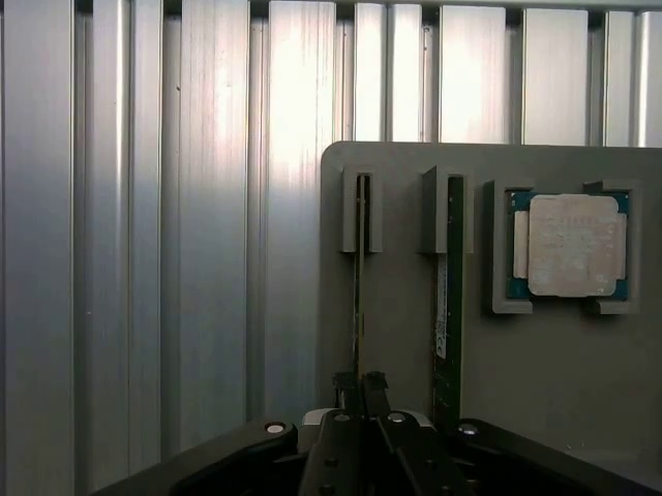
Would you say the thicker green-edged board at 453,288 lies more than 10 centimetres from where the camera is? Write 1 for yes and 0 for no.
1
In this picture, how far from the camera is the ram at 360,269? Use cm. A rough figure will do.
approximately 16 centimetres
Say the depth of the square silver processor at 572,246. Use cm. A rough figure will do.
approximately 17 centimetres
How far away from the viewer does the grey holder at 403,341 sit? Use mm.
approximately 182 millimetres
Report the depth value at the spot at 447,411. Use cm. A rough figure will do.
approximately 17 centimetres
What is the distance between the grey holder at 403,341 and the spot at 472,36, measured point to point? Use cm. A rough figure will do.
approximately 15 centimetres
